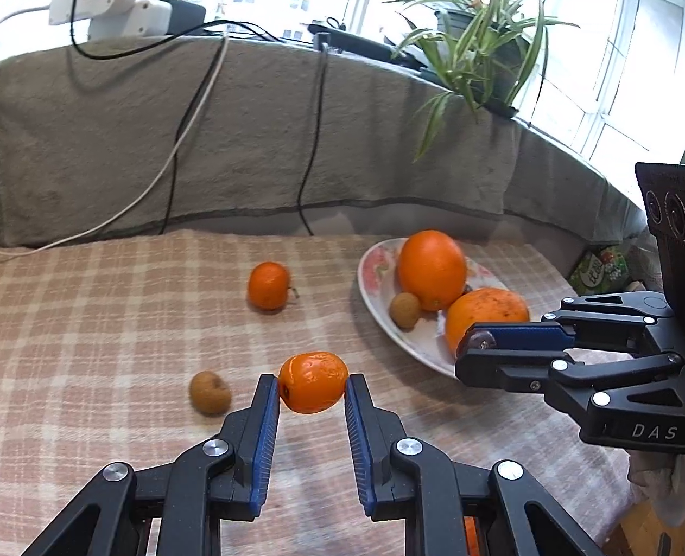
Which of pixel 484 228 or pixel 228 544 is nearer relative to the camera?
pixel 228 544

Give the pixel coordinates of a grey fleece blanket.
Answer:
(209, 138)

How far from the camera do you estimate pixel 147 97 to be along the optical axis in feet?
0.731

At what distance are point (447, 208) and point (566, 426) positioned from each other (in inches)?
11.90

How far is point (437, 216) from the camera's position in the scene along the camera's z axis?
0.454 metres

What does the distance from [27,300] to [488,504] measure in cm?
32.8

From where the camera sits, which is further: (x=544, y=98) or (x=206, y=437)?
(x=544, y=98)

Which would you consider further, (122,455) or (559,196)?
(559,196)

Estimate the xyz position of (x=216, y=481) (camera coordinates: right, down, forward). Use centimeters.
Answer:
(-3.0, 4.9, 6.5)

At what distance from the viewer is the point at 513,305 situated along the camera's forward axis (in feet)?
0.780

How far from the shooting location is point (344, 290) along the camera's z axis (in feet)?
1.008

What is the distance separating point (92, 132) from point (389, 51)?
1.314ft

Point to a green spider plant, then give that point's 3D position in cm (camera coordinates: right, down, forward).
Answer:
(481, 51), at (12.6, -19.9, 22.4)

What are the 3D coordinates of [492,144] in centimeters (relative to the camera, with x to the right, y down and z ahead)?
(20.1, -17.8, 38.7)

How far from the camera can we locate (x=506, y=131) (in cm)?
38.4

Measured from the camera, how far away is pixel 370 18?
85.8 cm

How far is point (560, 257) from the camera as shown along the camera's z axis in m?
0.708

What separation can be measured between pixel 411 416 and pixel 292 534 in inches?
4.65

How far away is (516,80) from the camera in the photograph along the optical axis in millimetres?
323
